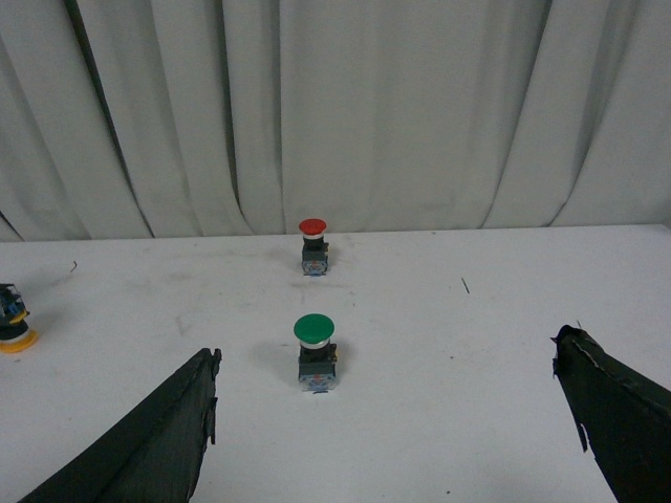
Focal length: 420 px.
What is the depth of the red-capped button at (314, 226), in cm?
58.2
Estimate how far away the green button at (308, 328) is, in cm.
39.8
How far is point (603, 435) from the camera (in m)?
0.085
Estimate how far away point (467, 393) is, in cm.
41.2
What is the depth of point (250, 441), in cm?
37.3
